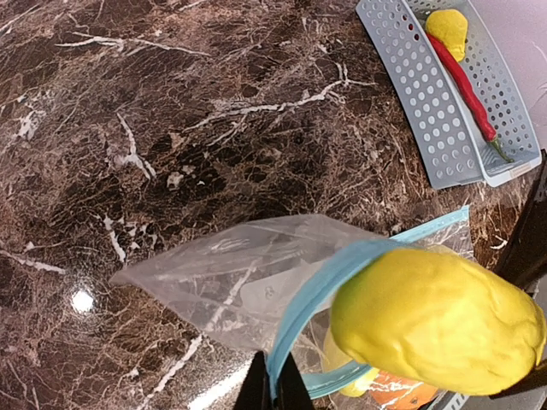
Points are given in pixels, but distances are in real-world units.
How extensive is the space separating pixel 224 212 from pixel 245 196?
0.023m

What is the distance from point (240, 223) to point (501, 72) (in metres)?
0.438

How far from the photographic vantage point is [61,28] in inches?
8.77

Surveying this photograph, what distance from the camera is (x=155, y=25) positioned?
9.91 inches

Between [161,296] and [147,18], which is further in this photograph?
[147,18]

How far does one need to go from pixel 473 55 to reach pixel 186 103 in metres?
0.442

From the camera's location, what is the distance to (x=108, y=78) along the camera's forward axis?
23.2 cm

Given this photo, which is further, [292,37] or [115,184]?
[292,37]

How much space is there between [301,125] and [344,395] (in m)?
0.248

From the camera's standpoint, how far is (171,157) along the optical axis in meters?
0.238

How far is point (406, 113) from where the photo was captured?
0.312 m

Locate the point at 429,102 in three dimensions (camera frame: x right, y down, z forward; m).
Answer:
(0.178, -0.112, 0.272)

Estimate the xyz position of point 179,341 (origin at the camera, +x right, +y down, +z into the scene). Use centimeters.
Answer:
(-7.2, 11.1, 21.6)

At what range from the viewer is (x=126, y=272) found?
0.702ft

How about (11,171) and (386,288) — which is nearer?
(386,288)

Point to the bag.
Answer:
(214, 273)

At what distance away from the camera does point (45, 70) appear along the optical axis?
8.42 inches

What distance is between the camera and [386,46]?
30.3 cm
